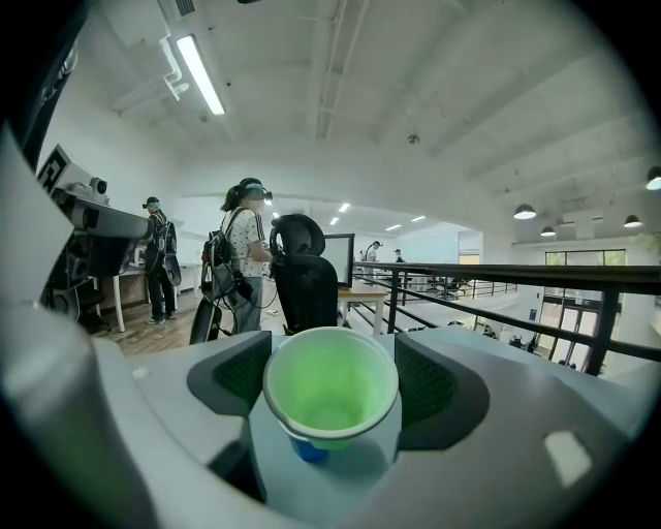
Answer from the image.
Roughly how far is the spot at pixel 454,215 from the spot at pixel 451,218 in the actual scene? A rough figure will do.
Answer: ~0.16 m
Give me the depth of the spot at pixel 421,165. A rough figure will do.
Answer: ~3.11 m
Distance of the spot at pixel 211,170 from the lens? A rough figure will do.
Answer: ~2.46 m
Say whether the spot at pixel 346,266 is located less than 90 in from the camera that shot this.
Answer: yes
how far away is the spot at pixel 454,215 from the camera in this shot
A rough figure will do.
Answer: ~3.48 m
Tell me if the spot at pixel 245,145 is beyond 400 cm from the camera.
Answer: no
